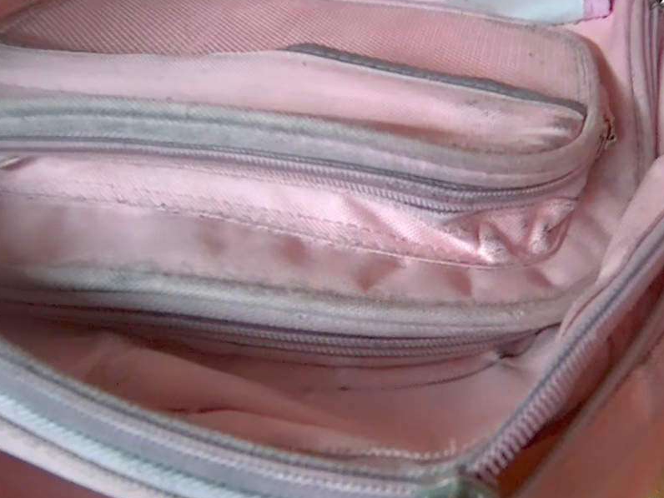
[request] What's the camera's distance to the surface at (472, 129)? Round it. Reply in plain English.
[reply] About 7 in from the camera.
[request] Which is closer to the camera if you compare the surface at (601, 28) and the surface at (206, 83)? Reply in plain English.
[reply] Looks like the surface at (206, 83).
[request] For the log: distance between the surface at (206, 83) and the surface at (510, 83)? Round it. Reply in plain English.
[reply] 4 in
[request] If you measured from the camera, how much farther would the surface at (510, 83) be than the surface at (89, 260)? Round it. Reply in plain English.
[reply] By about 1 in.
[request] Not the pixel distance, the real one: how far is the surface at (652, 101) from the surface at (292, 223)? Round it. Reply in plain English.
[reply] Straight line: 6 in.
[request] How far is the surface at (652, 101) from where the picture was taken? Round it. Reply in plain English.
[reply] Somewhere near 8 in.
